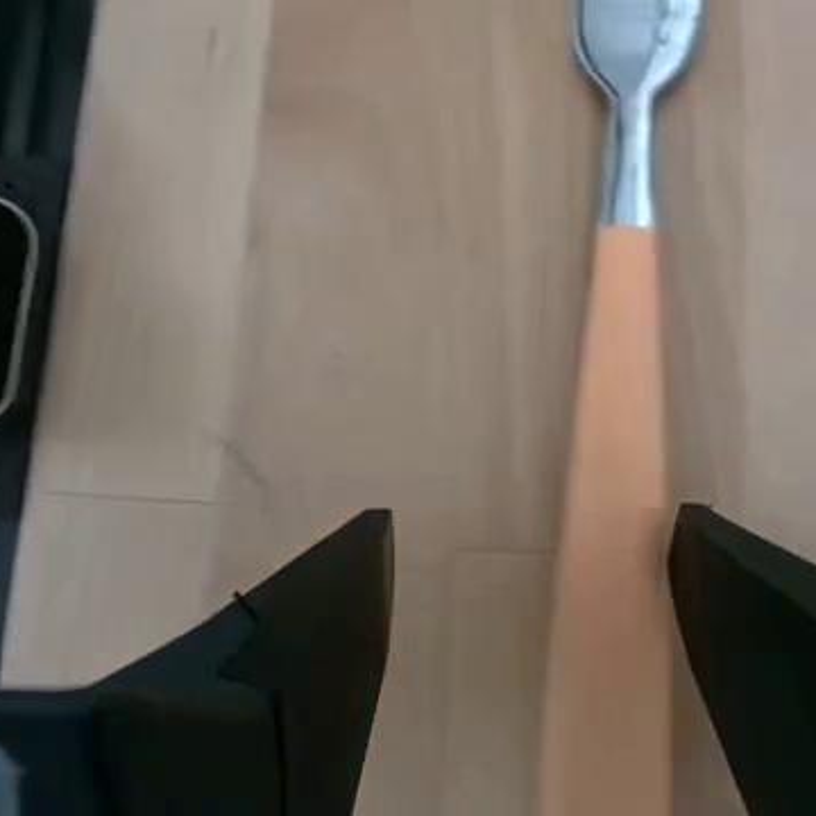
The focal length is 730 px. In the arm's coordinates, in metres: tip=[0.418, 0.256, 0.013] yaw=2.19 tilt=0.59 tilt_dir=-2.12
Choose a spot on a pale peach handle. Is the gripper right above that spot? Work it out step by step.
Pale peach handle: at (608, 658)
Where the gripper would land: (542, 534)
Gap right in the picture ≈ 0.010 m
Gap up in the picture ≈ -0.018 m
Picture right, in the arm's axes = (cos(yaw), sin(yaw)) = (cos(2.19), sin(2.19)) = (-0.580, 0.814)
Picture up, in the arm's axes = (-sin(yaw), cos(yaw)) = (-0.814, -0.580)
Move = gap right × picture right + gap up × picture up = 0.010 × (-0.580, 0.814) + (-0.018) × (-0.814, -0.580) = (0.009, 0.019) m
Goal = tip + move = (0.418, 0.256) + (0.009, 0.019) = (0.427, 0.275) m
Length of the move = √(0.009² + 0.019²) = 0.021 m
Lined up (within 0.02 m)? 0.021 ≥ 0.02, so no
